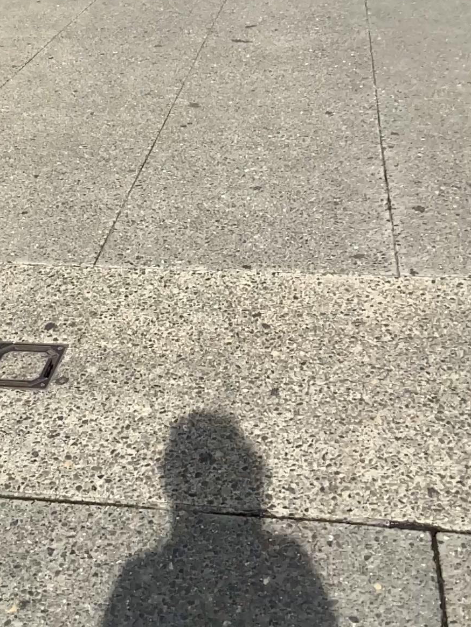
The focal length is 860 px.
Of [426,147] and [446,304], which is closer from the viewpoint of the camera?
[446,304]

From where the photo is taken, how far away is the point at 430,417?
96.8 inches

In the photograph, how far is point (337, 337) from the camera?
2.83 metres

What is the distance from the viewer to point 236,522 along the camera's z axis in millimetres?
2108

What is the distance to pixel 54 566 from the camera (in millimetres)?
1986

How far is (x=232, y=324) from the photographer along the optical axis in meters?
2.91

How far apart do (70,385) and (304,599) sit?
1.06 metres

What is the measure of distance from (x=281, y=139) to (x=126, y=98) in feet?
3.49

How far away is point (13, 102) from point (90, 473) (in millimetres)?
3189

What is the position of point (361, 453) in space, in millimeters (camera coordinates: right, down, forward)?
(334, 372, 2331)

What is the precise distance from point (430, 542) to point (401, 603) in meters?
0.20

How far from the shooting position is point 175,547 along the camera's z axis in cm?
204

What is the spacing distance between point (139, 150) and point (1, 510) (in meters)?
2.41

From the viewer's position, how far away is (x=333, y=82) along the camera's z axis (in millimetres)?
4854

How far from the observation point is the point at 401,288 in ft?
10.1

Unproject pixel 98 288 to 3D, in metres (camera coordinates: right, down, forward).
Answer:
(-0.50, -0.09, 3.13)

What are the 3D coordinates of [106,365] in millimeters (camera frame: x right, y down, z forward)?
(-408, 163, 2723)

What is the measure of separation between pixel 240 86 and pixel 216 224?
1635 millimetres

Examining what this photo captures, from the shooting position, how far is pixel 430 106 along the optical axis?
4528 mm
